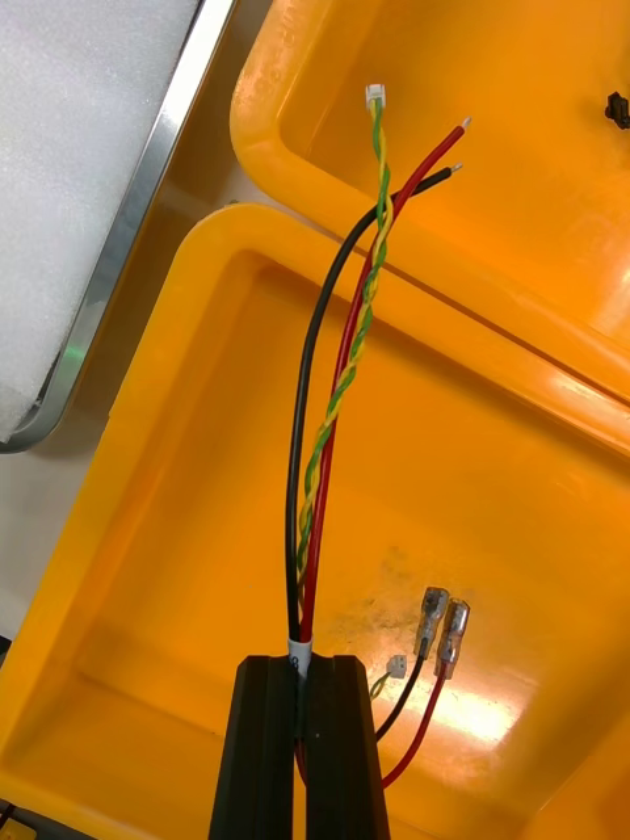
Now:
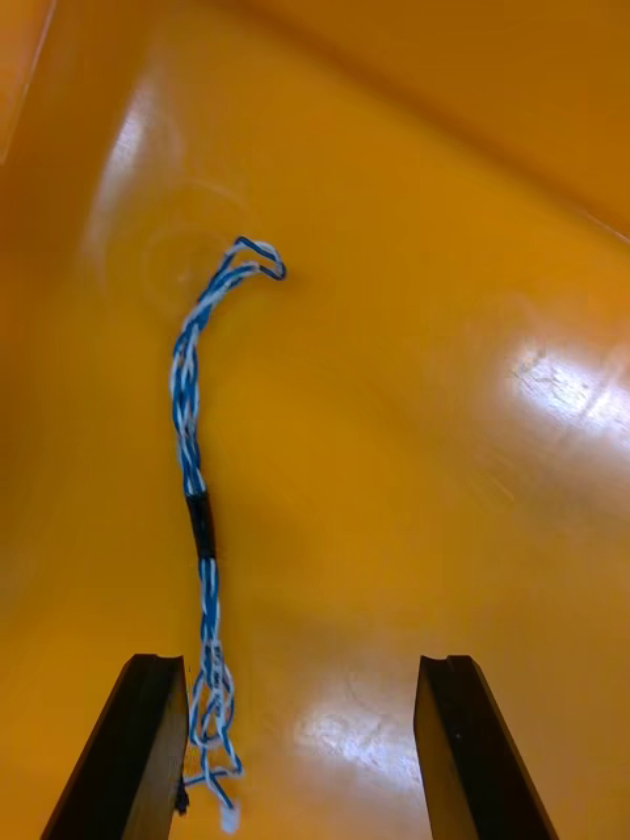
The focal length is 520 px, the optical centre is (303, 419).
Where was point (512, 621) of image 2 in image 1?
out of view
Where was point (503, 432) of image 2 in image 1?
out of view
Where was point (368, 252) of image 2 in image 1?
out of view
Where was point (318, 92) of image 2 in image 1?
out of view
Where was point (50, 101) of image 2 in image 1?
out of view
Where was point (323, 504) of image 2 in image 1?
out of view
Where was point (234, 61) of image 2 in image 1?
out of view
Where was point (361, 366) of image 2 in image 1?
out of view
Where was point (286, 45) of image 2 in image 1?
out of view
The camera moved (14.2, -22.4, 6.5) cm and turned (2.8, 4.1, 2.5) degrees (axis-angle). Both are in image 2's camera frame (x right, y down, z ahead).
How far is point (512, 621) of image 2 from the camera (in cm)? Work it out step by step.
In image 1: out of view, so can't triangulate
Depth: about 15.0 cm
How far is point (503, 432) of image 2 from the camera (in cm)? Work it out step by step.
In image 1: out of view, so can't triangulate
Depth: about 13.6 cm
